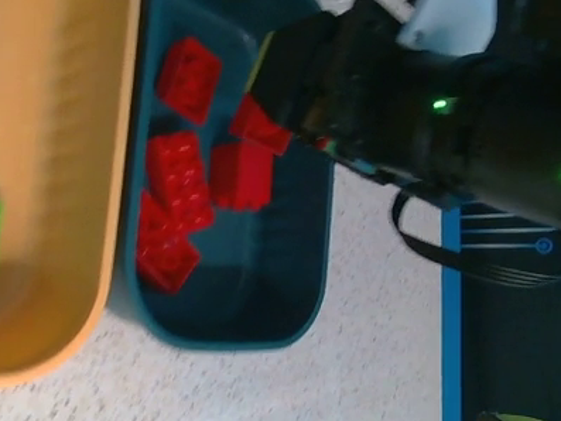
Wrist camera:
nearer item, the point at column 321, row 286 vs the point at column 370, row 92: point at column 370, row 92
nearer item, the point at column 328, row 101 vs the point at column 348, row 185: point at column 328, row 101
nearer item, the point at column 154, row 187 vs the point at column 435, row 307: point at column 154, row 187
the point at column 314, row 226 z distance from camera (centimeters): 39.1
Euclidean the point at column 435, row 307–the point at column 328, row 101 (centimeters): 46.2
